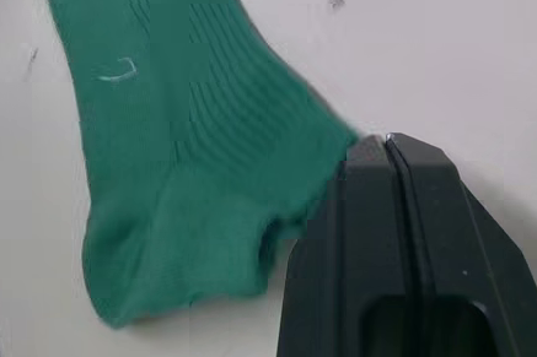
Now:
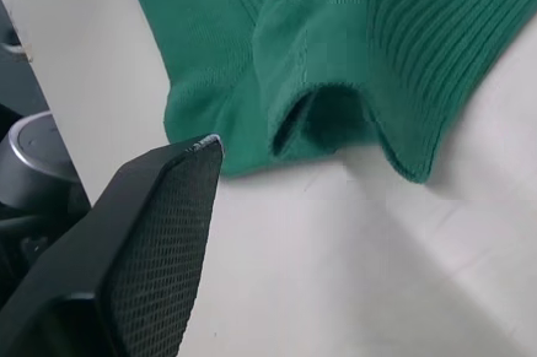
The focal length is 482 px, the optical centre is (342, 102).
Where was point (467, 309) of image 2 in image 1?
out of view
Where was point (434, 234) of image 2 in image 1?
out of view
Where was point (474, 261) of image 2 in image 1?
out of view
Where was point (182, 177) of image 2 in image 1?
on the gripper
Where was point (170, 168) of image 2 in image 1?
on the gripper
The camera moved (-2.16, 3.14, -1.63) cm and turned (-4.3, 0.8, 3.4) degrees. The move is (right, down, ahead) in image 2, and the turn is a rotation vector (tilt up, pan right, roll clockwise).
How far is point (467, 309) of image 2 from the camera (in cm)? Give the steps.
In image 1: out of view, so can't triangulate
Depth ≈ 12.2 cm
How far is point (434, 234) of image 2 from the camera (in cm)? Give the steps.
In image 1: out of view, so can't triangulate
Depth ≈ 13.1 cm
